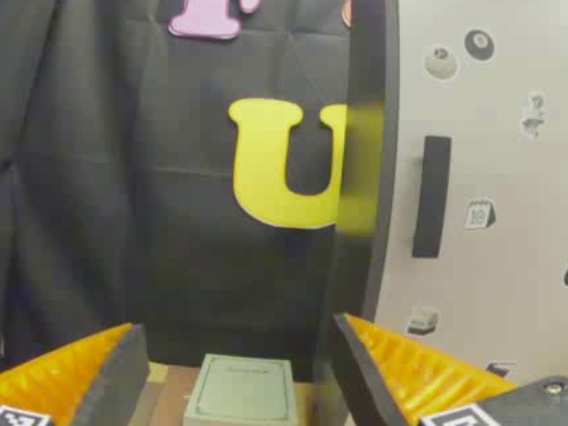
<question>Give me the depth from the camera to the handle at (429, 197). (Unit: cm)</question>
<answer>43.6</answer>
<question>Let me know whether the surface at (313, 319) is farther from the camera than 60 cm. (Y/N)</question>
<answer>Y</answer>
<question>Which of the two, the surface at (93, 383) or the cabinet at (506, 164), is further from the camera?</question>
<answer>cabinet at (506, 164)</answer>
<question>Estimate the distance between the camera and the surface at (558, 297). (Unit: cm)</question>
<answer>48.2</answer>
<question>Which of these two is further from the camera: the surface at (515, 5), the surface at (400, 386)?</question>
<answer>surface at (515, 5)</answer>
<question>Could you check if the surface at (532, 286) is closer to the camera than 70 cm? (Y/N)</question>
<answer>Y</answer>
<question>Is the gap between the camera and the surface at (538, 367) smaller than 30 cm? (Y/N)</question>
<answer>N</answer>
